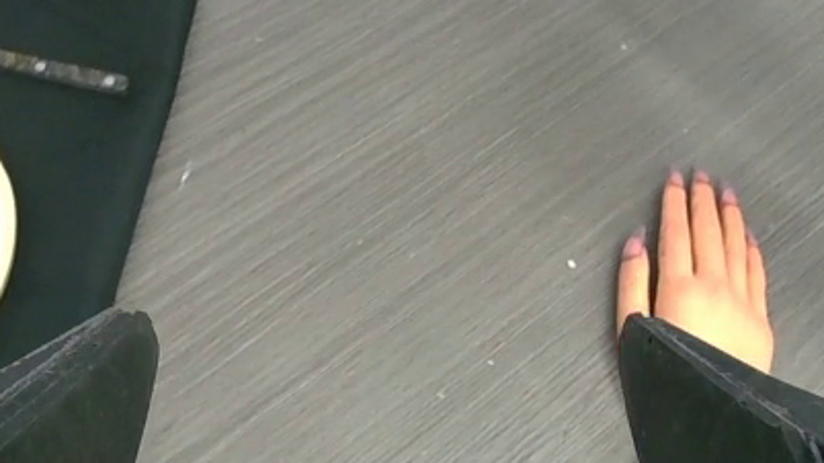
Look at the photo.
Question: Estimate how much forward motion is left before the fingertips draw level with the nails at (702, 179). Answer in a sentence. Not visible? Then just say 'missing'.
Answer: The forward distance from the fingertips along the gripper's axis to the nails at (702, 179) is 26.1 centimeters.

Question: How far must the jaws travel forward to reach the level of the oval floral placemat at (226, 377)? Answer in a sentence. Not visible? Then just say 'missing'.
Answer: missing

